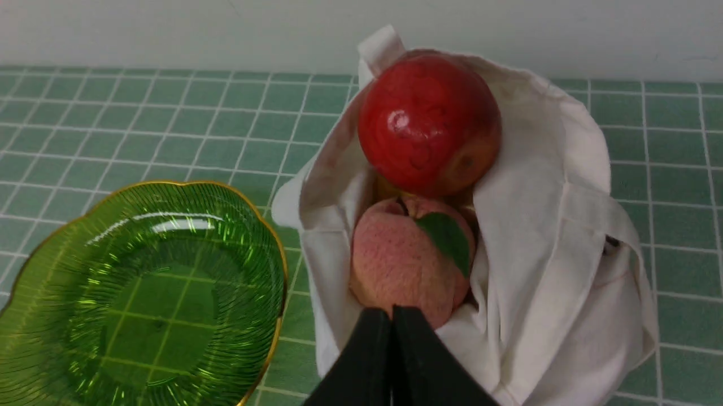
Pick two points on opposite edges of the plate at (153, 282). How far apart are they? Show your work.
Actual size ≈ 25.5 cm
Opposite edges: (11, 293), (287, 293)
Size in pixels = 287 - 11 = 276 px
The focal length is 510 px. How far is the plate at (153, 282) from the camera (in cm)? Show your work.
Depth = focal length × actual size / size in pixels = 510 × 25.5 / 276 = 47.1 cm
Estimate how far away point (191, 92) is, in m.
0.607
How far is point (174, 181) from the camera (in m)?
0.484
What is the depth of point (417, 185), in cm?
29.3
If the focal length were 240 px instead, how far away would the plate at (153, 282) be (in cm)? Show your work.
Depth = focal length × actual size / size in pixels = 240 × 25.5 / 276 = 22.2 cm
